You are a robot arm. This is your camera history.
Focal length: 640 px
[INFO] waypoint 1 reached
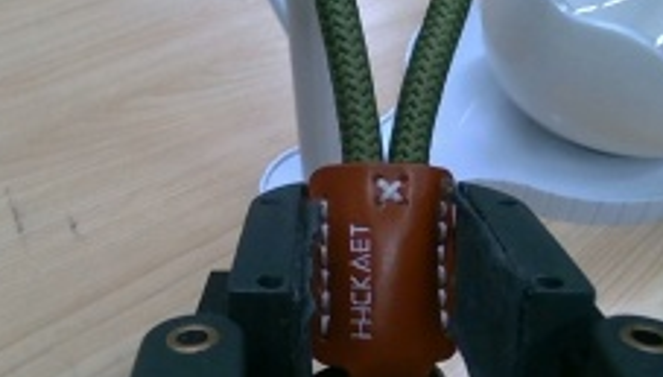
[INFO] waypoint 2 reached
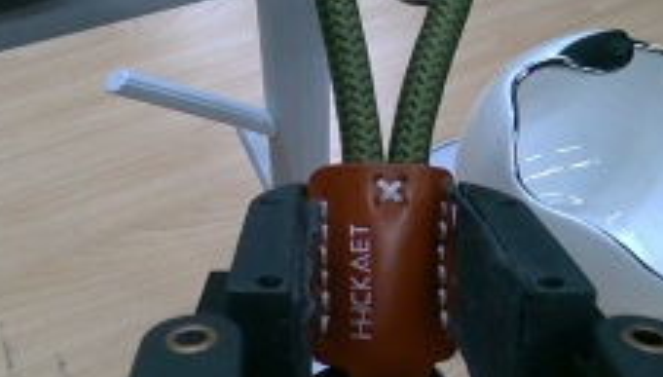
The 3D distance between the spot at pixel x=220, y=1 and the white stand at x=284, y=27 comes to 41.5 cm.
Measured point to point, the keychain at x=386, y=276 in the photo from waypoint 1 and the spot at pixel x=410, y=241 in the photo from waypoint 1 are 0.6 cm apart.
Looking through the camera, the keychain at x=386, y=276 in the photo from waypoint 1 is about 9.4 cm away.
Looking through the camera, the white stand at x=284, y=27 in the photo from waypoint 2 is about 17.1 cm away.
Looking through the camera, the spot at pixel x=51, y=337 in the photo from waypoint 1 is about 23.5 cm away.
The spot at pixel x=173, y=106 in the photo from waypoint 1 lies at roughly 32.2 cm from the camera.
